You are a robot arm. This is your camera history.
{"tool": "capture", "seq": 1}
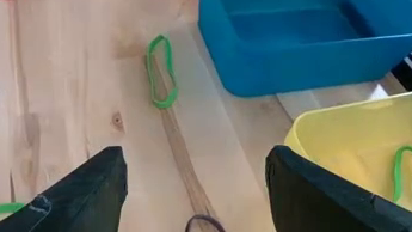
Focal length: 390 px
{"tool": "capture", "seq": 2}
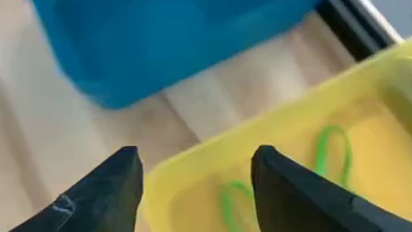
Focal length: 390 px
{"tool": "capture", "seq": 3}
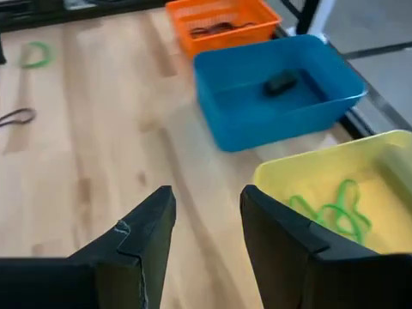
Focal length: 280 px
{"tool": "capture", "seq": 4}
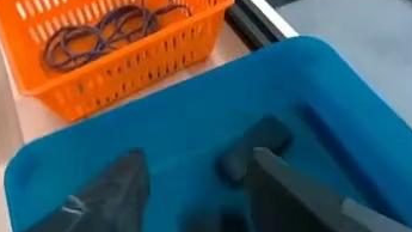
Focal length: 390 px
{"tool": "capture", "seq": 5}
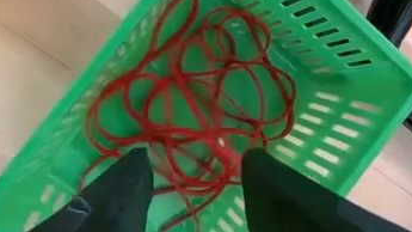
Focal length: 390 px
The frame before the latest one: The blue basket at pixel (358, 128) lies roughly fourteen centimetres from the fingertips.
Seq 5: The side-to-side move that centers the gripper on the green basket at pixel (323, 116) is seven centimetres right.
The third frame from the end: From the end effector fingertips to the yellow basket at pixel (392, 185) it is thirty-one centimetres.
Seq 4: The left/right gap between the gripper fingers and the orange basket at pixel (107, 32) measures six centimetres left.
